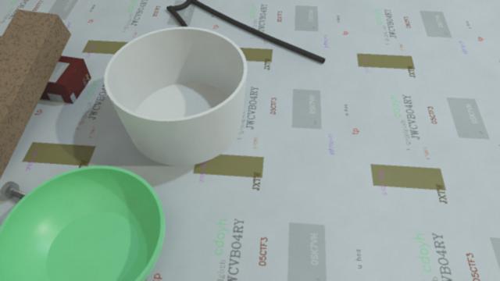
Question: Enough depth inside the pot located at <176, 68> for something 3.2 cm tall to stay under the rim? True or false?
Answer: True.

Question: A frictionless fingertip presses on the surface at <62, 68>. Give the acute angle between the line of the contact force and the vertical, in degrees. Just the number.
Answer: 0

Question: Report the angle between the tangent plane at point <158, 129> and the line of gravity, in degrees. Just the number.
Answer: 5

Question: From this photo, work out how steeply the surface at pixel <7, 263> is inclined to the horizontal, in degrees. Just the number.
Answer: 64

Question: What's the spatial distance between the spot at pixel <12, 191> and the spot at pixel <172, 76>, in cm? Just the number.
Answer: 18.3

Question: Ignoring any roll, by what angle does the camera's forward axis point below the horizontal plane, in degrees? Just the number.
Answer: 50

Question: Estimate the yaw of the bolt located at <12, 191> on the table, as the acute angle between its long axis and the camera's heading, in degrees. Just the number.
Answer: 64

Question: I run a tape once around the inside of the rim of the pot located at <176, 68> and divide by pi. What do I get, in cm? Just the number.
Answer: 11.8

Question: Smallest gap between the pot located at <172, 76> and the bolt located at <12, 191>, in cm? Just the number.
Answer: 9.1

